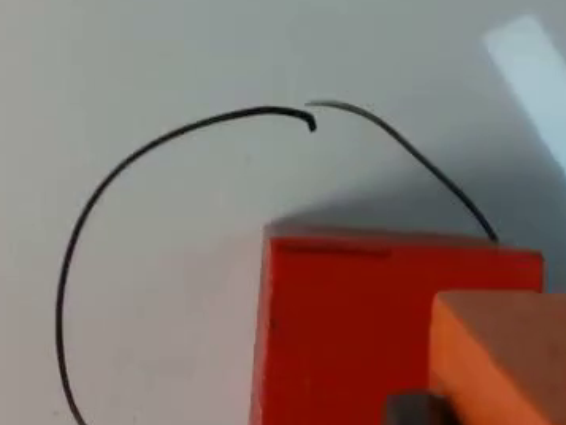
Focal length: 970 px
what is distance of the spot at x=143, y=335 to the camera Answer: The camera is 22.9 cm from the spot at x=143, y=335.
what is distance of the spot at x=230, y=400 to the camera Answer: The camera is 23.0 cm from the spot at x=230, y=400.
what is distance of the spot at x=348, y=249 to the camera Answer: The camera is 17.2 cm from the spot at x=348, y=249.
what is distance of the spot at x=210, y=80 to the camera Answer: The camera is 23.0 cm from the spot at x=210, y=80.
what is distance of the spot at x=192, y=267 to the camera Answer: The camera is 23.0 cm from the spot at x=192, y=267.
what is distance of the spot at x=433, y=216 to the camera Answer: The camera is 23.1 cm from the spot at x=433, y=216.
